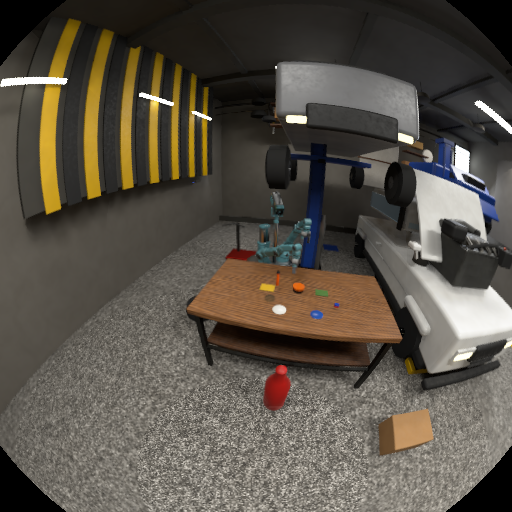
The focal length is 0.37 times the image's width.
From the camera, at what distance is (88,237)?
210.9 cm

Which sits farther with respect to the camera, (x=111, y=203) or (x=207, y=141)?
(x=207, y=141)

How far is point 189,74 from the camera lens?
2.858 metres

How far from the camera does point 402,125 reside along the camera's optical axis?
1.179m

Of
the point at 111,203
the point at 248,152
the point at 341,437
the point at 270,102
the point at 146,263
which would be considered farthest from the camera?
the point at 248,152

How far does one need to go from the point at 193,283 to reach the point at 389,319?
2989 mm

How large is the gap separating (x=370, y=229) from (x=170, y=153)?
176.35 inches

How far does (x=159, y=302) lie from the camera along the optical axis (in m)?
2.733

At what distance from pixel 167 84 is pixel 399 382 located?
5.945 m

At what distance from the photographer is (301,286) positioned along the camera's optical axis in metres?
1.676

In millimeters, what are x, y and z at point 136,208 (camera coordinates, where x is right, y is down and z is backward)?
(-2246, -893, -3049)

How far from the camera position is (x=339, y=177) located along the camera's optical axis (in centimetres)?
552.0

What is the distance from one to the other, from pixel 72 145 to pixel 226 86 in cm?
458.1

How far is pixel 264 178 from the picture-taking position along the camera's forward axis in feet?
20.235

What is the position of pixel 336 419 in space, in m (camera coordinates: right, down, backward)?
(0.747, 1.517, -1.210)

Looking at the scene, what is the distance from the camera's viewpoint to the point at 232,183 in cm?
650.2

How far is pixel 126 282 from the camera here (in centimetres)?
300.6

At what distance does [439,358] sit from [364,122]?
2322 millimetres

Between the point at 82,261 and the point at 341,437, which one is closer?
the point at 341,437

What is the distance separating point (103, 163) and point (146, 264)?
7.322ft

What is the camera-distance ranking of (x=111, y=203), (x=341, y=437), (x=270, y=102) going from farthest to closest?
1. (x=270, y=102)
2. (x=111, y=203)
3. (x=341, y=437)

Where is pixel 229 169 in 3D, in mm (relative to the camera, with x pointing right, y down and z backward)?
(-941, -3072, -6301)

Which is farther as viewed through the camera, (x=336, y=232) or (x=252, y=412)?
(x=336, y=232)
